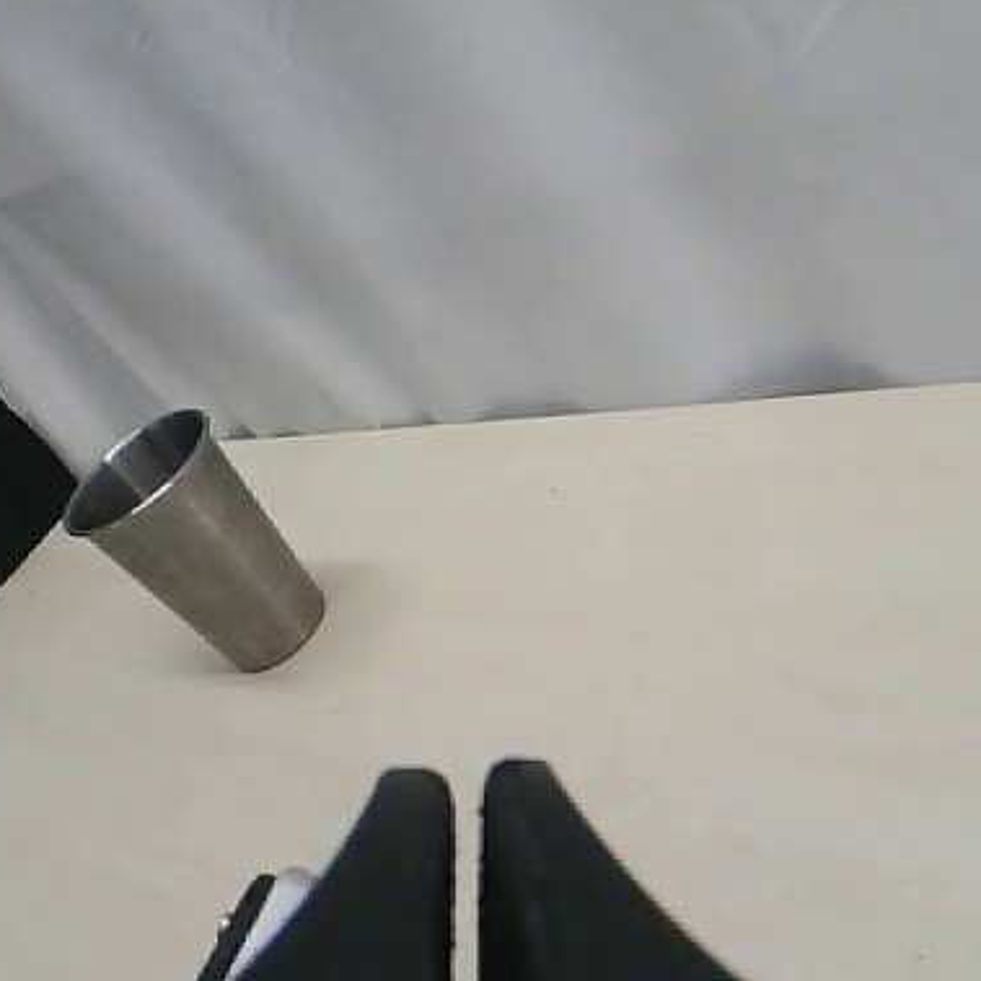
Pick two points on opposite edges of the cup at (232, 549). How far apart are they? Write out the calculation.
True size ≈ 14.1 cm
Edge pixels: (109, 451), (319, 619)
Apparent size = sqrt((319 - 109)^2 + (619 - 451)^2) = 269 px
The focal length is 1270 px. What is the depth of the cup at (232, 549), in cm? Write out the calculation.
Depth = focal length * true size / apparent size = 1270 * 14.1 / 269 = 66.6 cm
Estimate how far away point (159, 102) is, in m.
0.675
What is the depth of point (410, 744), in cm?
56.6
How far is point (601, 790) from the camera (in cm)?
48.6
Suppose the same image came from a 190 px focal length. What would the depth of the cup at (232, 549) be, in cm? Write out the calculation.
Depth = focal length * true size / apparent size = 190 * 14.1 / 269 = 10.0 cm
